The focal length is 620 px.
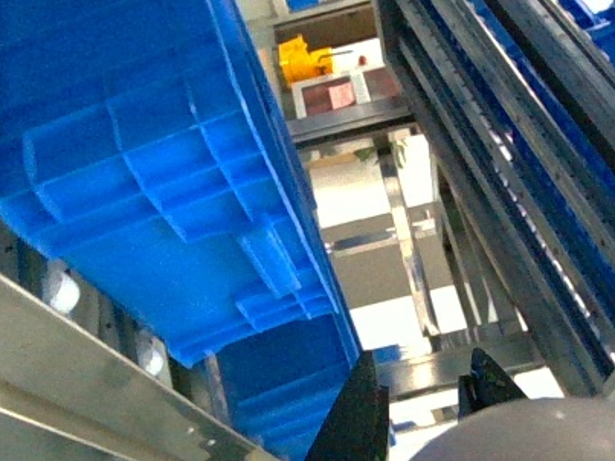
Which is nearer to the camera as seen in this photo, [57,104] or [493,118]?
[57,104]

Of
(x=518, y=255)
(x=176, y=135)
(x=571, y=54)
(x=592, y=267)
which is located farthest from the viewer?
(x=518, y=255)

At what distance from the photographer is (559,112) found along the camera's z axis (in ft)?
2.588

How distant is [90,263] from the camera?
0.435 meters

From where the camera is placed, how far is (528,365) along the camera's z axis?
1026 millimetres

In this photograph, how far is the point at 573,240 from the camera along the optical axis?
2.791 feet

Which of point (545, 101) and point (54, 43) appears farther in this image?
point (545, 101)

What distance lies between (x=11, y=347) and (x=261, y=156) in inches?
7.14

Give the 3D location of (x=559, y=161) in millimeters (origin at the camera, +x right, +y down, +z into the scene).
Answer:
(329, -91, 776)

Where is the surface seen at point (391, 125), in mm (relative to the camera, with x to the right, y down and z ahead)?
(186, -230, 1340)

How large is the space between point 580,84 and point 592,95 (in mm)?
25

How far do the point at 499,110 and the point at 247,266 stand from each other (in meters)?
0.636

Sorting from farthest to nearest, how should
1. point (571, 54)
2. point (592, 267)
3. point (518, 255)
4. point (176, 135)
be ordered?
point (518, 255) → point (592, 267) → point (571, 54) → point (176, 135)

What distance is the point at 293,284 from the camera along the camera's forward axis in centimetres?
50.4

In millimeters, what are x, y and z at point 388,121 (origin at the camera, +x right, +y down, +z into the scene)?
(178, -238, 1330)

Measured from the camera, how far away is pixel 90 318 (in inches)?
17.65

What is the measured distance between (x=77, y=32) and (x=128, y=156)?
12.9 centimetres

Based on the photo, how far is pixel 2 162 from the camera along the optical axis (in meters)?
0.379

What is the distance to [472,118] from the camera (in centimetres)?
101.6

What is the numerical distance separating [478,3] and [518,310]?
0.548 meters

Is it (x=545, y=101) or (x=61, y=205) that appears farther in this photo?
(x=545, y=101)

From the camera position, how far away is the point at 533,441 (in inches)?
2.82

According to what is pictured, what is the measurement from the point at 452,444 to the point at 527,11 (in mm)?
735
